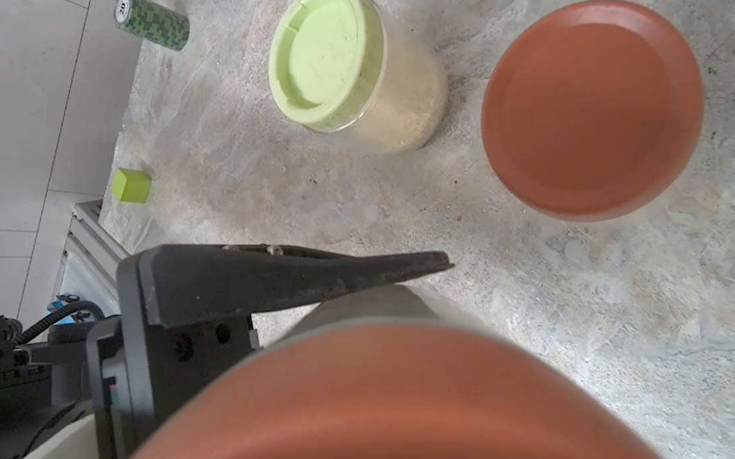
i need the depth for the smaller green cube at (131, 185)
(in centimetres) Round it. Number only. 57
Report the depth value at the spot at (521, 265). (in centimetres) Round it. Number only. 30
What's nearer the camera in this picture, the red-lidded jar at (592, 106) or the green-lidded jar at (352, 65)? red-lidded jar
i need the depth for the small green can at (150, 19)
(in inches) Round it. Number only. 20
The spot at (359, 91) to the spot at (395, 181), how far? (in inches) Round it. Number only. 5
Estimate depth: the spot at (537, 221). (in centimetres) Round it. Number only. 30
